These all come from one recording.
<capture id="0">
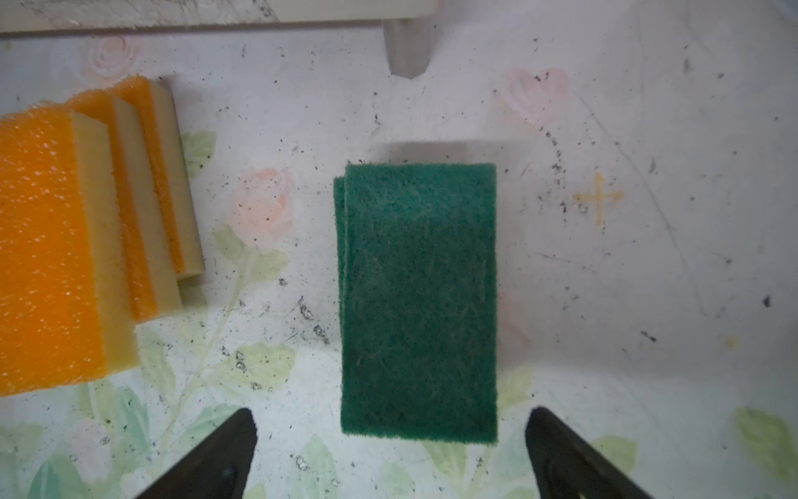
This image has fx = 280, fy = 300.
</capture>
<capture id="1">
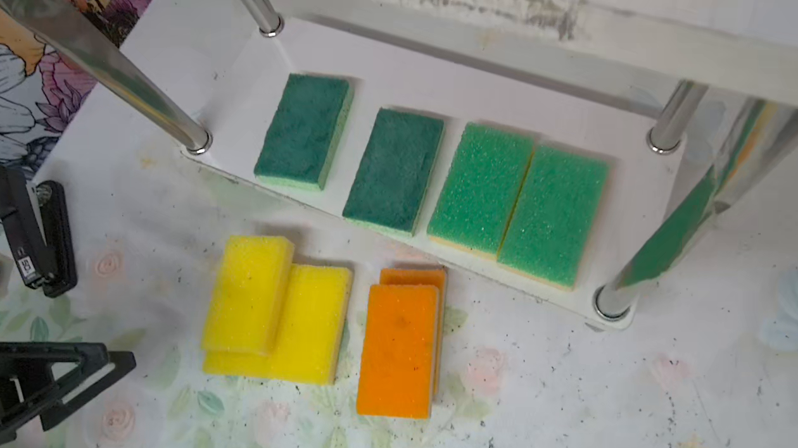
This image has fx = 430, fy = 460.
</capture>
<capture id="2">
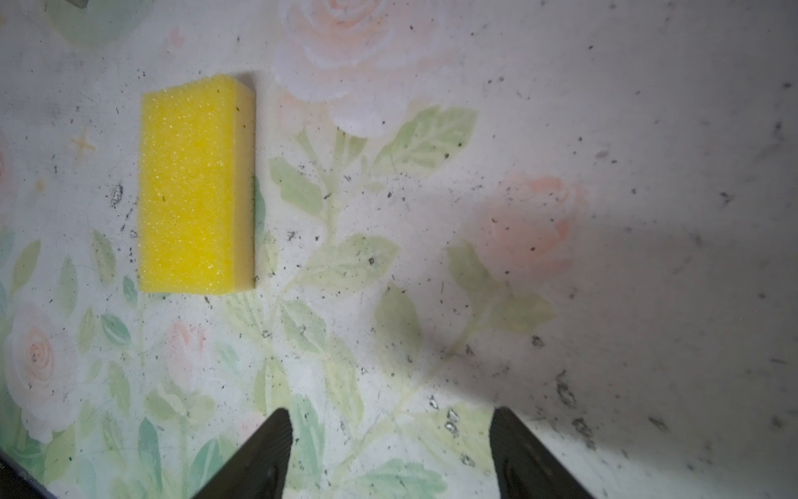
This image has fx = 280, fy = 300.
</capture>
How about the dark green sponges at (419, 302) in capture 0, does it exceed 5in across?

No.

